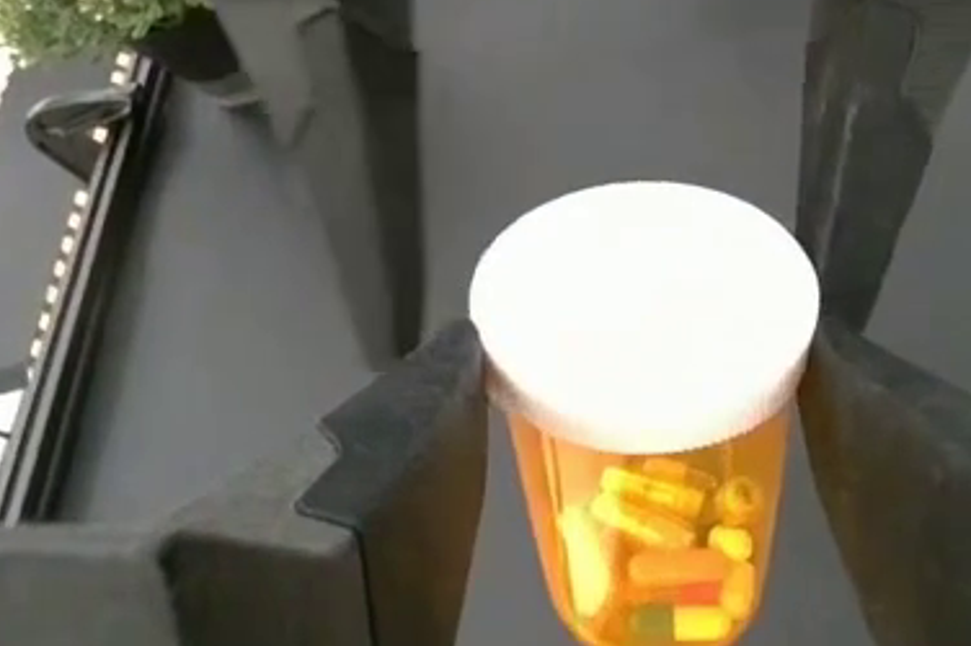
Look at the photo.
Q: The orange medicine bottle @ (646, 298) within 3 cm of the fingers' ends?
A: Yep
